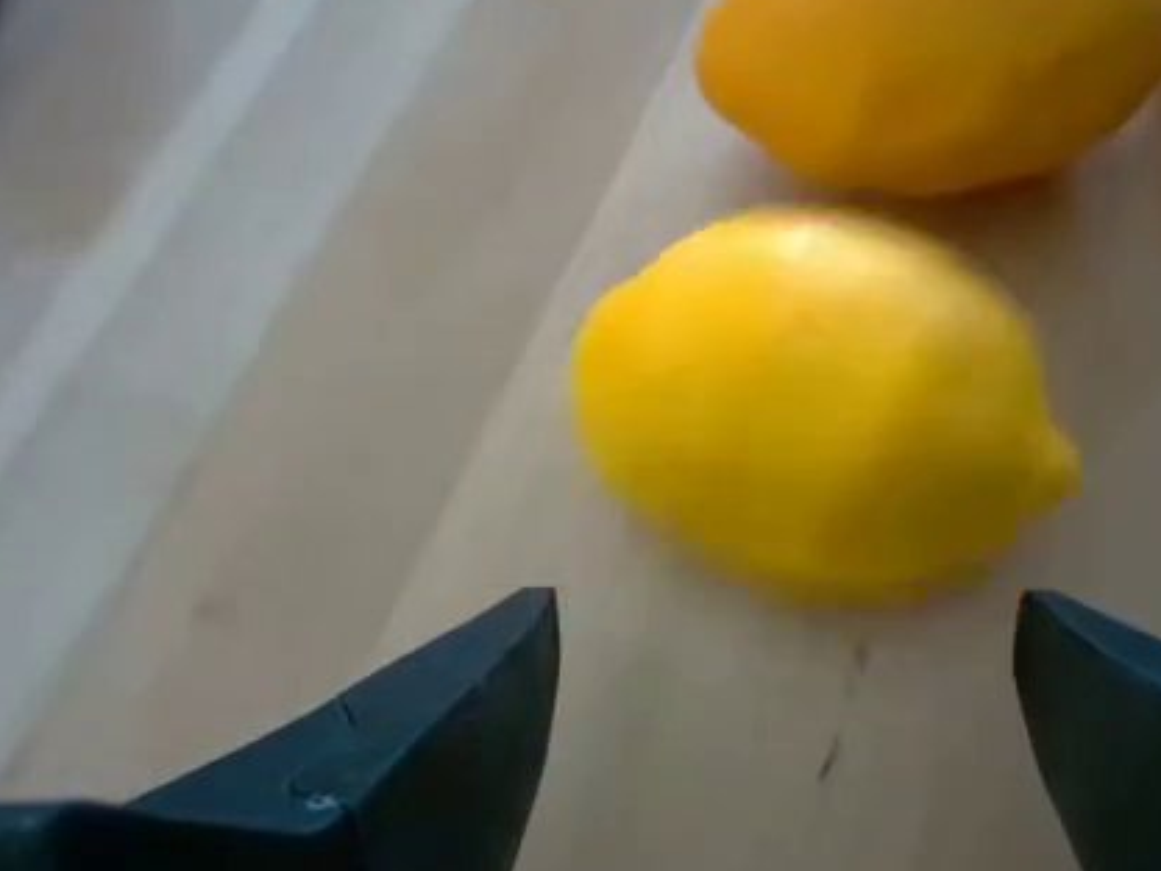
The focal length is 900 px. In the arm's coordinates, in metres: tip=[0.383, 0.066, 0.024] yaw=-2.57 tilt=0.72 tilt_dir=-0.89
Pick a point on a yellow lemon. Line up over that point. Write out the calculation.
Yellow lemon: at (817, 396)
Where the gripper would land: (798, 671)
Error right in the image ≈ 0.003 m
Error up in the image ≈ 0.028 m
Image right, in the arm's axes = (cos(yaw), sin(yaw)) = (cos(-2.57), sin(-2.57)) = (-0.841, -0.541)
Image up, in the arm's axes = (-sin(yaw), cos(yaw)) = (0.541, -0.841)
Move = error right × image right + error up × image up = 0.003 × (-0.841, -0.541) + 0.028 × (0.541, -0.841) = (0.013, -0.025) m
Target = tip + move = (0.383, 0.066) + (0.013, -0.025) = (0.396, 0.041) m
Length of the move = √(0.013² + (-0.025)²) = 0.028 m
Lined up to begin with (within 0.02 m)? 0.028 ≥ 0.02, so no
